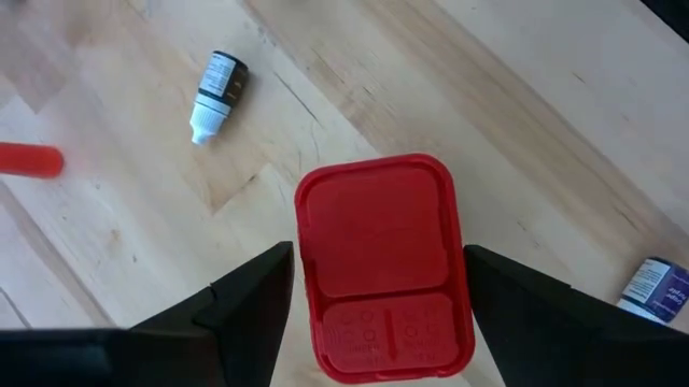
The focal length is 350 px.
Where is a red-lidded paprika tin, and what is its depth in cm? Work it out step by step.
Location: (383, 268)
Endpoints: (305, 281), (464, 260)
Size in pixels = sqrt((464 - 305)^2 + (281 - 260)^2) = 160 px
Physical size: about 4.7 cm
Depth = focal length * physical size / size in pixels = 350 * 4.7 / 160 = 10.3 cm
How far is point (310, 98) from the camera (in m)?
0.187
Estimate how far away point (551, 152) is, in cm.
16.9
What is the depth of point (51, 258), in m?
0.207
